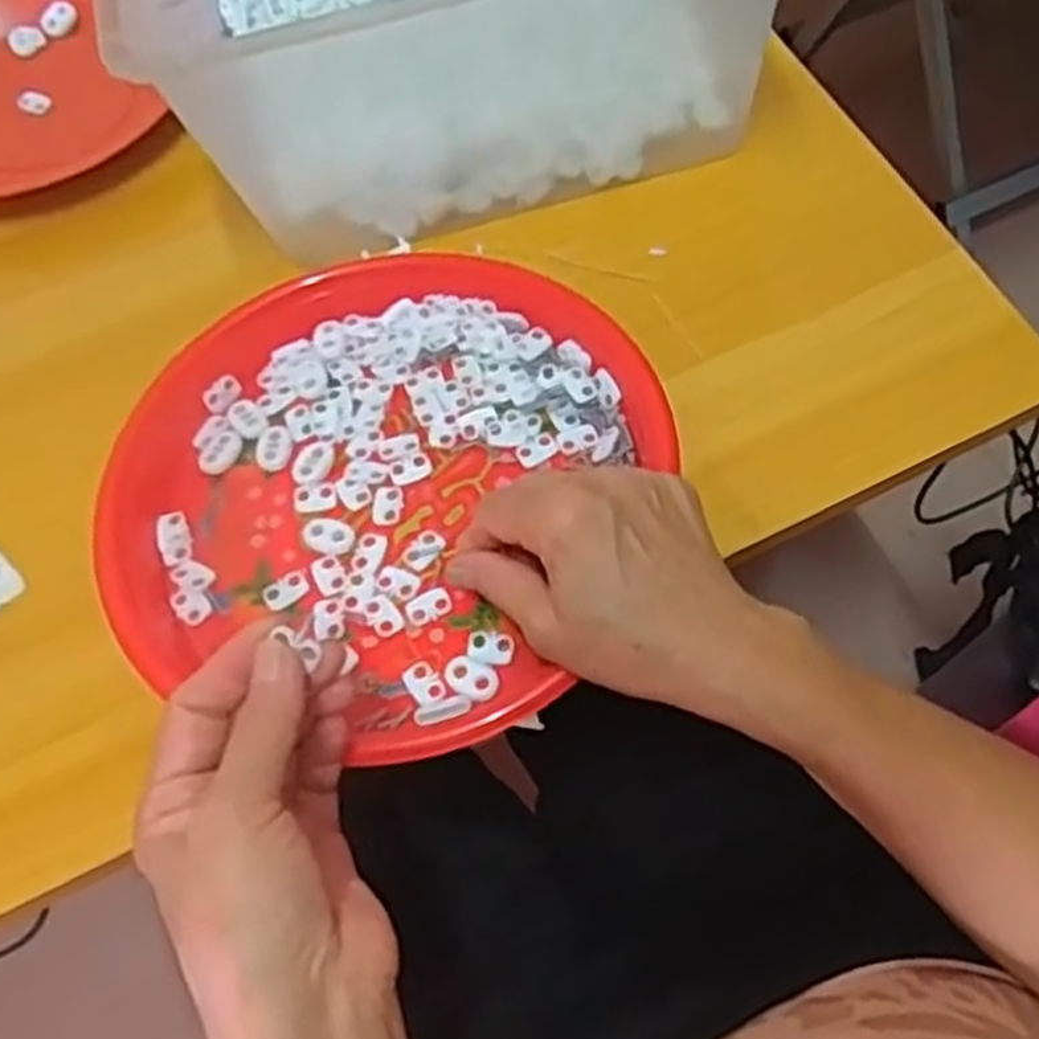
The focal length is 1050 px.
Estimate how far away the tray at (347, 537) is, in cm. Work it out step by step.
Edge pixels: (102, 475), (676, 471)
True span ≈ 25.2 cm
Span in pixels = √((676 − 102)² + (475 − 471)²) = 574 px
Depth = focal length × true span ÷ span in pixels = 1050 × 25.2 ÷ 574 = 46.1 cm
